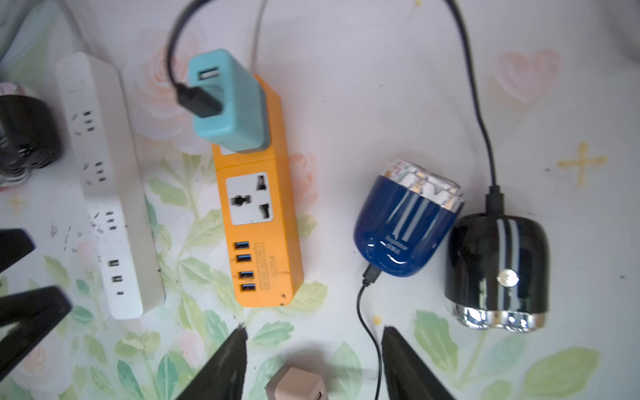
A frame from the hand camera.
**The arm nudges the orange power strip at (263, 243) directly toward the white power strip at (96, 118). In which image direction does the orange power strip at (263, 243) move, left or right?**
Left

**Which should a helper touch first if told to work through the objects from right to left in this photo, the orange power strip at (263, 243) or the white power strip at (96, 118)?**
The orange power strip

